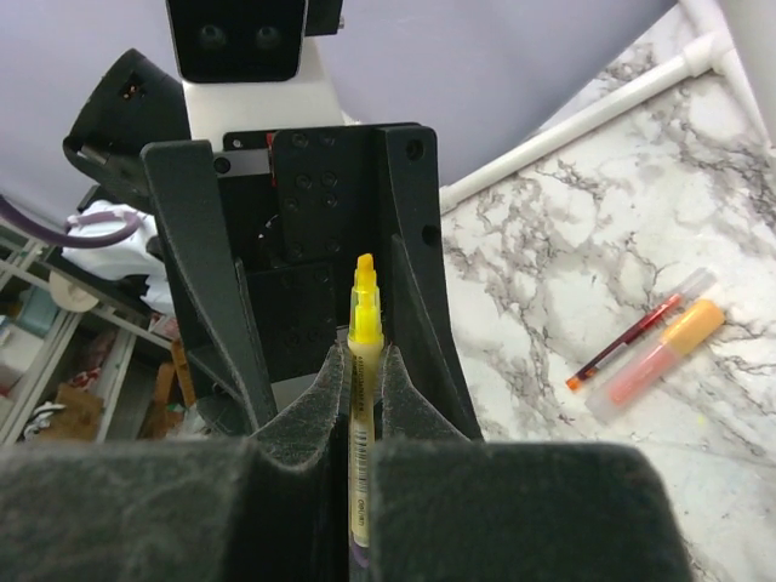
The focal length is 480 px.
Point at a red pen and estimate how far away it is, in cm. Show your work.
Pixel: (701, 279)
Edges: (570, 388), (710, 272)
Size in pixels = √((710 − 570)² + (388 − 272)²) = 182 px
Real size ≈ 14.2 cm
Depth = focal length × real size ÷ size in pixels = 480 × 14.2 ÷ 182 = 37.5 cm
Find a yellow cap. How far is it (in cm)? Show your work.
Pixel: (701, 320)
Edges: (672, 346), (717, 305)
Size in pixels = √((717 − 672)² + (346 − 305)²) = 61 px
Real size ≈ 4.2 cm
Depth = focal length × real size ÷ size in pixels = 480 × 4.2 ÷ 61 = 33.0 cm
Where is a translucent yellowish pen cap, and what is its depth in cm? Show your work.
Pixel: (365, 296)
Edges: (365, 255), (365, 343)
Size in pixels = 343 − 255 = 88 px
Real size ≈ 2.5 cm
Depth = focal length × real size ÷ size in pixels = 480 × 2.5 ÷ 88 = 13.6 cm
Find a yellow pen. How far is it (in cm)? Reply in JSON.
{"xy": [365, 336], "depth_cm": 13.5}
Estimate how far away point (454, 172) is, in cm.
70.1
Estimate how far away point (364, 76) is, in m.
0.596
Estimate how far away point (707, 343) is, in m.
0.347
